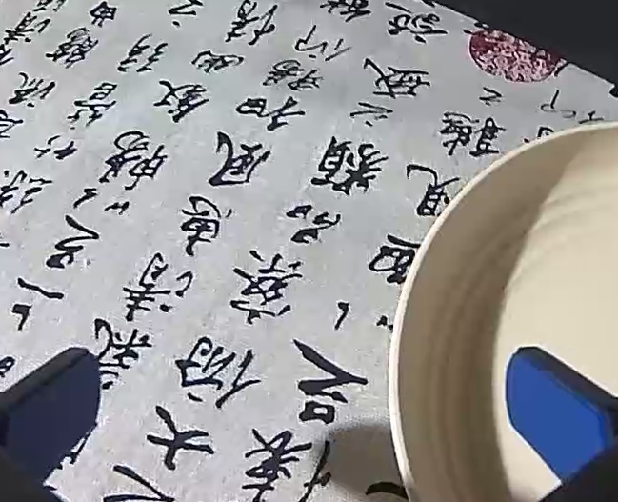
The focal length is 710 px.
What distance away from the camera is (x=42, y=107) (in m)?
0.280

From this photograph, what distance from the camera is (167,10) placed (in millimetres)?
312

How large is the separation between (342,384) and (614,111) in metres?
0.167

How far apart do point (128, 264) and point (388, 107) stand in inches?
4.57

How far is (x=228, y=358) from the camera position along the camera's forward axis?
0.220m

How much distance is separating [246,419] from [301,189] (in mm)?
88

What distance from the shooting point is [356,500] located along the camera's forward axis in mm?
195

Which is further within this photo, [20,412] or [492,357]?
[492,357]

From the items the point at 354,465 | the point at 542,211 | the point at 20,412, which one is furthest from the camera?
the point at 542,211

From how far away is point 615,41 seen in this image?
10.71 inches

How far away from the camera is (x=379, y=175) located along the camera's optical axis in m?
0.258

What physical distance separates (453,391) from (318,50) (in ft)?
0.535

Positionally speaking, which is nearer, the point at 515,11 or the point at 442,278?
the point at 442,278

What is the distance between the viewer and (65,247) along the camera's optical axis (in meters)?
0.242

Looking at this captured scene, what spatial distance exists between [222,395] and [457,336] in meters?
0.073

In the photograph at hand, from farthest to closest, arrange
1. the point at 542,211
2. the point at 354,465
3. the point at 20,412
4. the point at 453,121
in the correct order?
the point at 453,121, the point at 542,211, the point at 354,465, the point at 20,412

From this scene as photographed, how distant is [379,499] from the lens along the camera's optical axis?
0.195 metres

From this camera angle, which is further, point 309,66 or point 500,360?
point 309,66

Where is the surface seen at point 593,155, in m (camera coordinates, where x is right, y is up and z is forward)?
(0.101, 0.032, 0.237)

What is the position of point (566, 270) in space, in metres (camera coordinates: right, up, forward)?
(0.089, -0.008, 0.236)

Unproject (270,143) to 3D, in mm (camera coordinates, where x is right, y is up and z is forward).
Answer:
(-14, 40, 266)

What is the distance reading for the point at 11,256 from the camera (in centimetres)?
23.9

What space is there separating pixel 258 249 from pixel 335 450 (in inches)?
2.95
